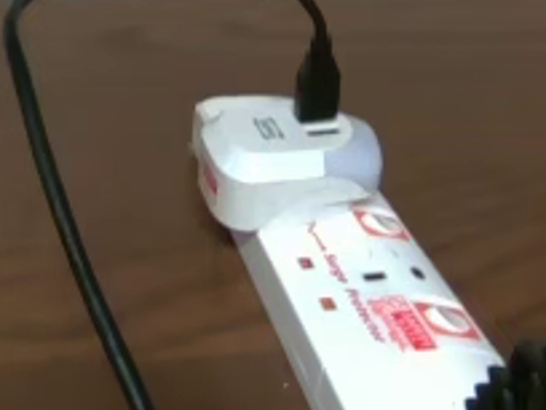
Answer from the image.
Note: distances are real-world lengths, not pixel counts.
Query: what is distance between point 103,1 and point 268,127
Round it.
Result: 25 cm
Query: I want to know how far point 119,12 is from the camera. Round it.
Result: 57 cm
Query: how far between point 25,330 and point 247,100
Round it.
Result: 15 cm
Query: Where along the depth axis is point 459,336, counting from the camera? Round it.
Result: 33 cm
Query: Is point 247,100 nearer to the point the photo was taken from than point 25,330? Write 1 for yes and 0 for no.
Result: 0
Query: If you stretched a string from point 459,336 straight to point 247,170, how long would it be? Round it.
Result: 10 cm
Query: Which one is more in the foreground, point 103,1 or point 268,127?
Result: Point 268,127
